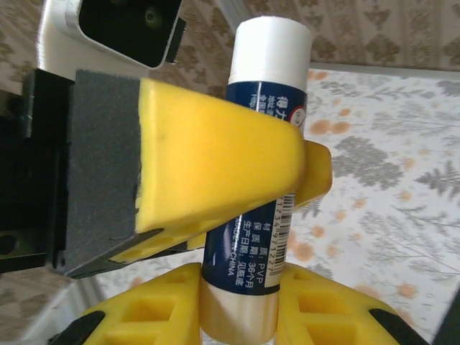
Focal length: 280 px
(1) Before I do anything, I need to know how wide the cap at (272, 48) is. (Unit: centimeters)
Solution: 2.1
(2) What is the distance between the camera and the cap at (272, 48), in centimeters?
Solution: 7.5
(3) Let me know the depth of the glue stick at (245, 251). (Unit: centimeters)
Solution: 7.5
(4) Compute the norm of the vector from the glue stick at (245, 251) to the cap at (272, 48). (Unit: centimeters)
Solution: 5.5
